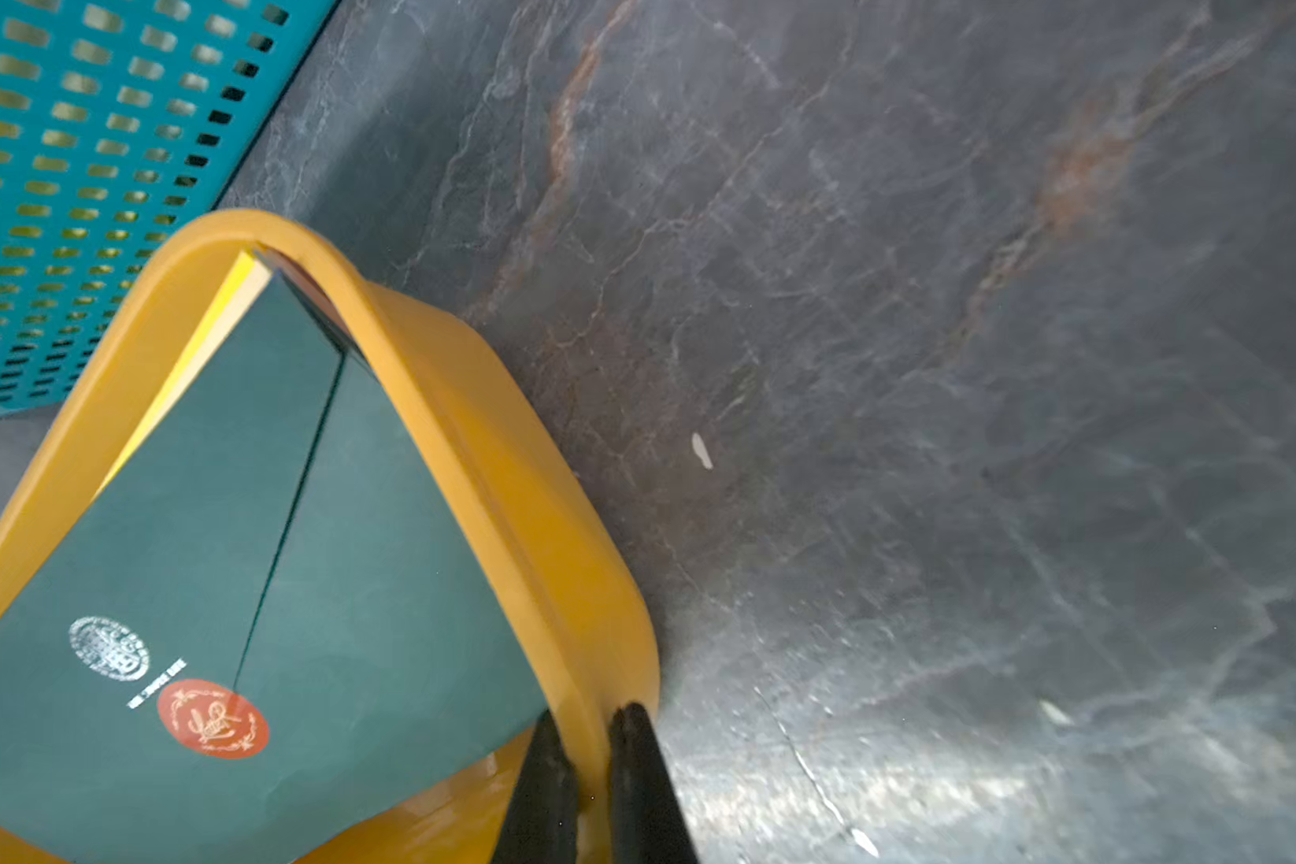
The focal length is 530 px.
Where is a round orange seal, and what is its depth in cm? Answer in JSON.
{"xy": [215, 721], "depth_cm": 15.7}
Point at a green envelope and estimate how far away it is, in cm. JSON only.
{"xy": [268, 554], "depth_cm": 13.4}
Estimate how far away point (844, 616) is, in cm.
11.9
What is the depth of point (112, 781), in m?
0.17
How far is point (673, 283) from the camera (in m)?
0.13
